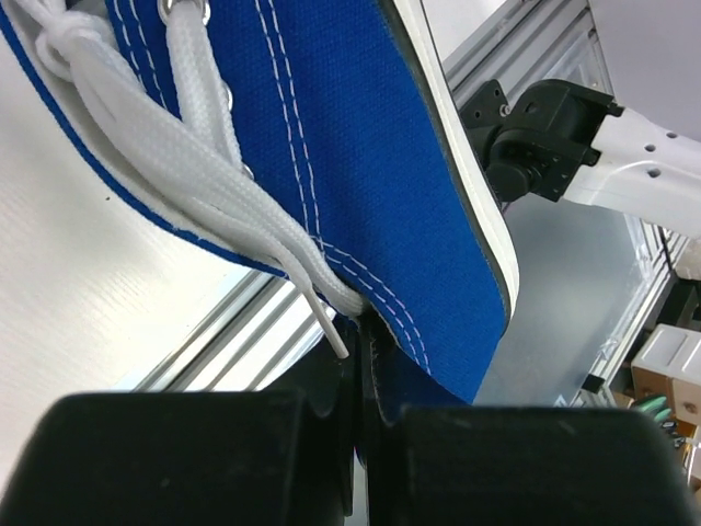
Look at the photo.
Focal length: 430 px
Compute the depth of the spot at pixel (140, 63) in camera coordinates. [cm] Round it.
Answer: It's roughly 10 cm from the lens.
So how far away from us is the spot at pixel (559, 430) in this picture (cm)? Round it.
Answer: Roughly 3 cm.
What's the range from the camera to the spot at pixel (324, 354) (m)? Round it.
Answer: Looks like 0.10 m.
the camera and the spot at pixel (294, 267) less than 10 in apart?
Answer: yes
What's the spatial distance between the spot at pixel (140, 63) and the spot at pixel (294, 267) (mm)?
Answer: 58 mm
